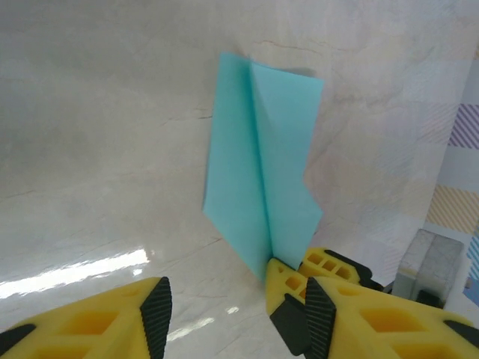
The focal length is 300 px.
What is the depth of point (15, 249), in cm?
11.5
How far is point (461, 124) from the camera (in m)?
0.614
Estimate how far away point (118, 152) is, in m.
0.133
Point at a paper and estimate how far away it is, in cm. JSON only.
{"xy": [260, 205], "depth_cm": 21.4}
